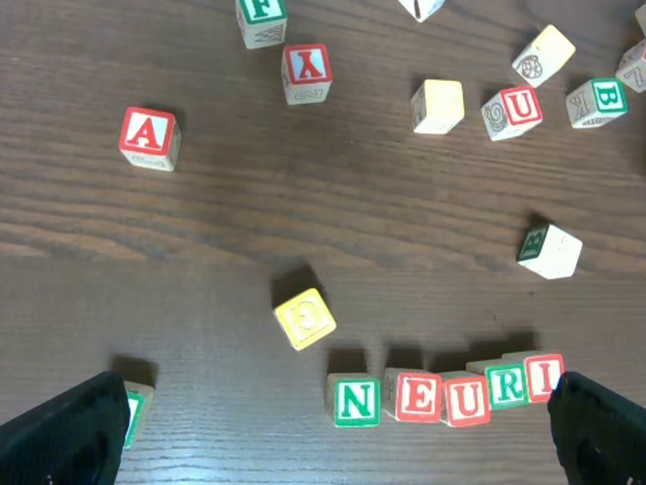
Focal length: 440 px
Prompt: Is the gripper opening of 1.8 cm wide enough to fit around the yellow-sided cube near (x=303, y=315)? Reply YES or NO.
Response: NO

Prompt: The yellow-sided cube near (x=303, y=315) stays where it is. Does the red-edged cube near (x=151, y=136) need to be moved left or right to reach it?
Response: right

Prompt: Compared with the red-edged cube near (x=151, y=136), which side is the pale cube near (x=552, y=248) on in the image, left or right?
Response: right

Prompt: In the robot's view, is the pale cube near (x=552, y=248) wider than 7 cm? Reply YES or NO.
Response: NO

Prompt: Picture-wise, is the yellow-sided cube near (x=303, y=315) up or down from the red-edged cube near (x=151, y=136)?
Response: down

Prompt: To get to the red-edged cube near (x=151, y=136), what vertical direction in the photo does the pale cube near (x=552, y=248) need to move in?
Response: up

